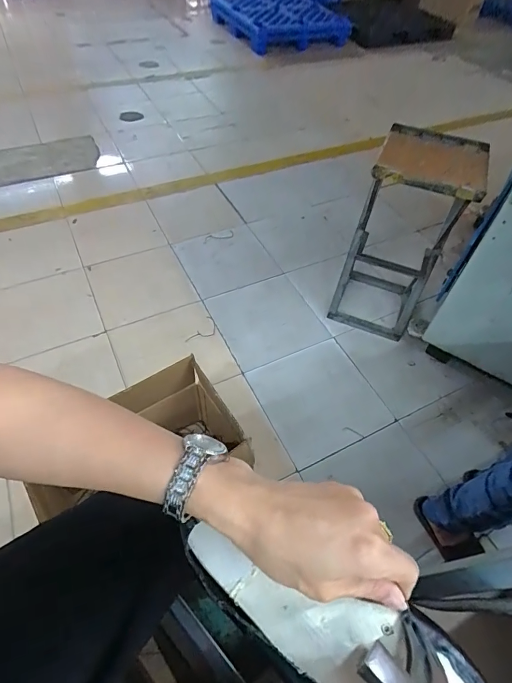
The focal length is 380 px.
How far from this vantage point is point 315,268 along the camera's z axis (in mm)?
1753

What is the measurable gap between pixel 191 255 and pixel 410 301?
98.1 cm

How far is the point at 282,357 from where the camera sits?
1474mm

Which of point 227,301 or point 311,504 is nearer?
point 311,504

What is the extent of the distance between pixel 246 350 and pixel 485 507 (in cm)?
91.5

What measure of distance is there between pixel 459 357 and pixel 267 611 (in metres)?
1.361

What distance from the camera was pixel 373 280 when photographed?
1698mm

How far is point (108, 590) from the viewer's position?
37.5 cm

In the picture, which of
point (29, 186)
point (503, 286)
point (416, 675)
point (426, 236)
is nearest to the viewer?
point (416, 675)

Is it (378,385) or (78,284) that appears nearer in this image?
(378,385)

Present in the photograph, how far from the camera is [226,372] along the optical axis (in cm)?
142.5

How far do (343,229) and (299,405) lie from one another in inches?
42.83

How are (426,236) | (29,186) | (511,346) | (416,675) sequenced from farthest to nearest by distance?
(29,186) > (426,236) > (511,346) > (416,675)

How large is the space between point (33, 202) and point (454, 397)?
7.999ft

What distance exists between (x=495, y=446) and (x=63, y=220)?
207.9cm

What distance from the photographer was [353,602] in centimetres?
25.2

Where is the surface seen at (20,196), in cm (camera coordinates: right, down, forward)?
(-138.1, -84.9, 222.5)

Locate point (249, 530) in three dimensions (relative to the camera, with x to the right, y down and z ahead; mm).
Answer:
(-4, 112, 225)

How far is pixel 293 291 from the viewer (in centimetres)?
168.7

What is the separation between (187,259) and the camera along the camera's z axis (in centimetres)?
177.6

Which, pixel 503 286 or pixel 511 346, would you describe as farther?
pixel 511 346

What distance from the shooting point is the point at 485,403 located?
4.473 feet

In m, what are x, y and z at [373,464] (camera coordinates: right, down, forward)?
(0.383, 0.400, 1.234)
